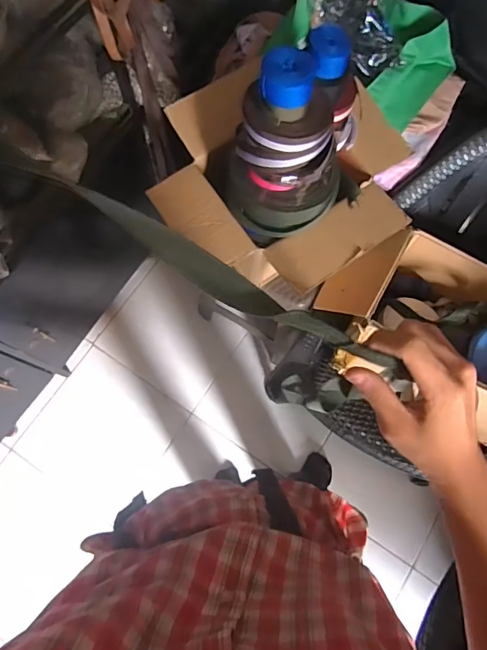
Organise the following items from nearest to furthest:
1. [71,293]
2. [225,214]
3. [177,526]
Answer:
[177,526]
[225,214]
[71,293]

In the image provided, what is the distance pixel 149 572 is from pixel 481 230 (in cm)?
106.5

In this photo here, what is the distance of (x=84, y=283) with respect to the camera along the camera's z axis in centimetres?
117.4

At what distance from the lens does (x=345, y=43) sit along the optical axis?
0.69m

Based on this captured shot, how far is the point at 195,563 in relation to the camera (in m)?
0.35

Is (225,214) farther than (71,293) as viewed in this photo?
No

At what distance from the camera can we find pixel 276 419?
142.0 cm

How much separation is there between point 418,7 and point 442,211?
0.42 m

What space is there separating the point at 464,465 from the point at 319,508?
0.24m

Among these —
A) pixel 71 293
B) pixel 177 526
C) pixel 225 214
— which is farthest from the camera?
pixel 71 293

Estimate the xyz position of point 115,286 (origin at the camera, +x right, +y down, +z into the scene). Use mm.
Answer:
(-385, -116, 1338)

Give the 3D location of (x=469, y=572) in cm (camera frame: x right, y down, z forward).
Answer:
(17.1, 18.7, 33.7)

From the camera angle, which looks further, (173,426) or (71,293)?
(173,426)

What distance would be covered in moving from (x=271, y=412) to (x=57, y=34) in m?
1.11

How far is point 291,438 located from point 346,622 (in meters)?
1.10

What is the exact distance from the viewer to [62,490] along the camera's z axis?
4.514 feet

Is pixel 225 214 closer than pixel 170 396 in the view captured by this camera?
Yes

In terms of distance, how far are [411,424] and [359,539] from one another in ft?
0.78

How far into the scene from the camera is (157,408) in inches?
56.01

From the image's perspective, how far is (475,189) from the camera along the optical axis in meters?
1.01

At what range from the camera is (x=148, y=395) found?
4.699 feet

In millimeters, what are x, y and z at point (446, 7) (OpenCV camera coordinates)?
(410, -638, 897)

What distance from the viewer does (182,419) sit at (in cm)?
140.8
